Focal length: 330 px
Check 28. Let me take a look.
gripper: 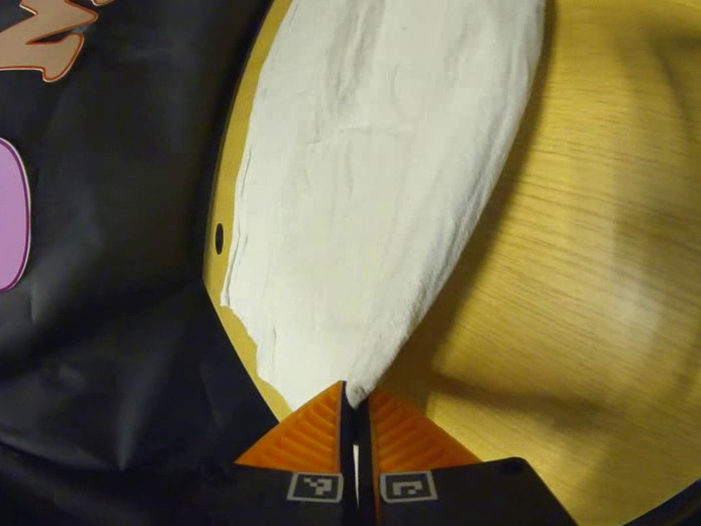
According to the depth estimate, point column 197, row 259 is 58 centimetres from the camera.
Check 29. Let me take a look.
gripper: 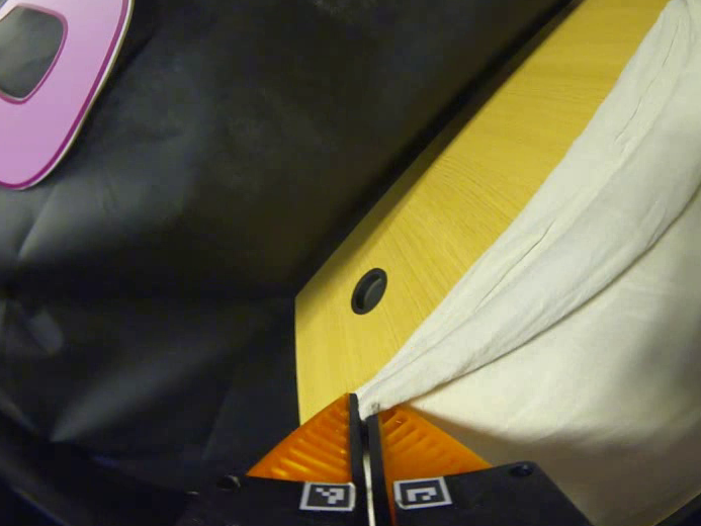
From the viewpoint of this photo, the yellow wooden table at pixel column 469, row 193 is 26 centimetres away.
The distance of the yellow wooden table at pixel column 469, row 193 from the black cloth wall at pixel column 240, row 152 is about 21 centimetres.
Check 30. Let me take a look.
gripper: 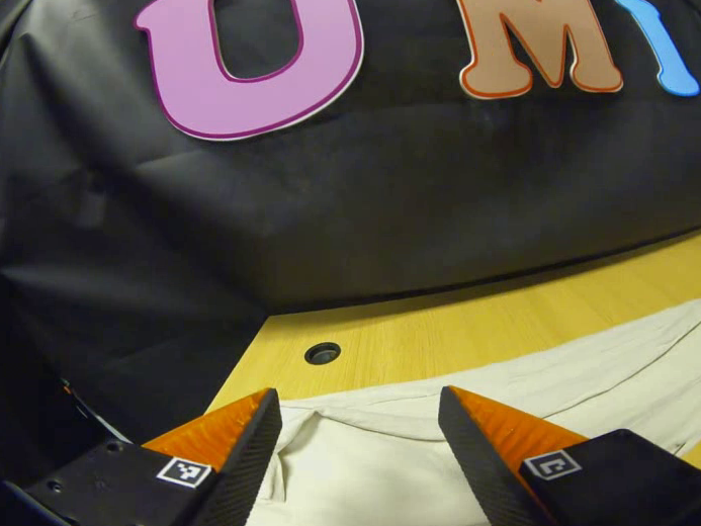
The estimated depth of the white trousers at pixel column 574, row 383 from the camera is 24 centimetres.
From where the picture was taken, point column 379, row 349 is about 42 centimetres away.
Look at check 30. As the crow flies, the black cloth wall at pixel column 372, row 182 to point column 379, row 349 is 25 centimetres.
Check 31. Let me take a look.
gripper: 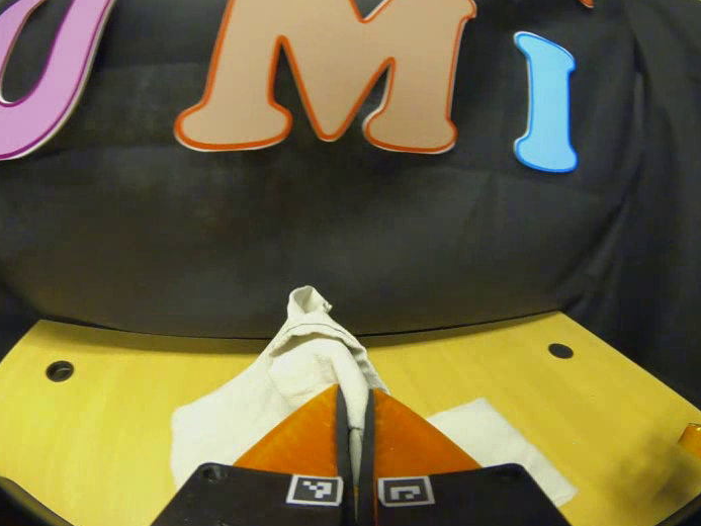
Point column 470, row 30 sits 27 centimetres from the camera.
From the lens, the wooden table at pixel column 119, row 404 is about 29 centimetres away.
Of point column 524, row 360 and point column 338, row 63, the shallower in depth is point column 338, row 63.
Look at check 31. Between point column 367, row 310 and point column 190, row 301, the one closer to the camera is point column 190, row 301.
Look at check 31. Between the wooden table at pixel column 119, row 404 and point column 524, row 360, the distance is 59 centimetres.
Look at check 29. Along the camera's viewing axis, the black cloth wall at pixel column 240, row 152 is 26 centimetres out.
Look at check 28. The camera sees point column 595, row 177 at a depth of 8 centimetres.
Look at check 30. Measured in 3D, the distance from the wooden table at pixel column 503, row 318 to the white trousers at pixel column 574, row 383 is 18 centimetres.
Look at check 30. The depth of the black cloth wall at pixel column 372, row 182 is 38 centimetres.
